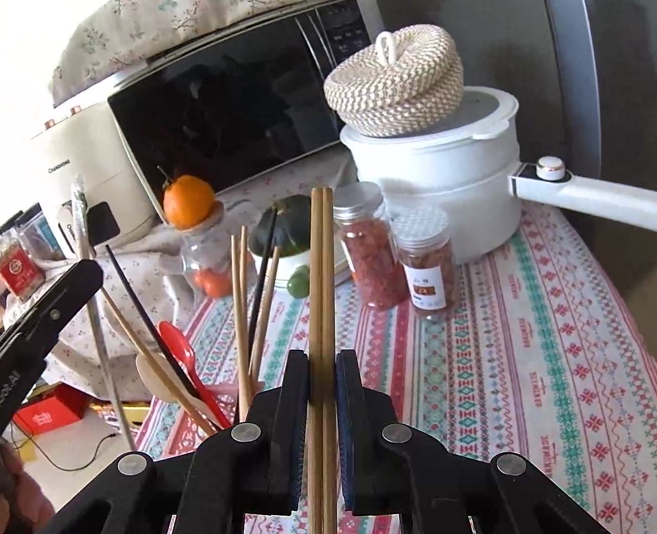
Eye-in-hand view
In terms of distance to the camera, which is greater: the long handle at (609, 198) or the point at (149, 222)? Probably the point at (149, 222).
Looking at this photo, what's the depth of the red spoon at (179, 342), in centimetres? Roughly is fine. Maybe 29 centimetres.
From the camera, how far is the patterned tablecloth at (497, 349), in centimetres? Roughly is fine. Roughly 34 centimetres from the viewpoint.
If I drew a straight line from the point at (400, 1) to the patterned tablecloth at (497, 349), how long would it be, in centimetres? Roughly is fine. About 67 centimetres, straight-line.
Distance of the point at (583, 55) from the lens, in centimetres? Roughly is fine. Roughly 34 centimetres from the viewpoint.
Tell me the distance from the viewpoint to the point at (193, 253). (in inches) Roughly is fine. Roughly 21 inches from the viewpoint.
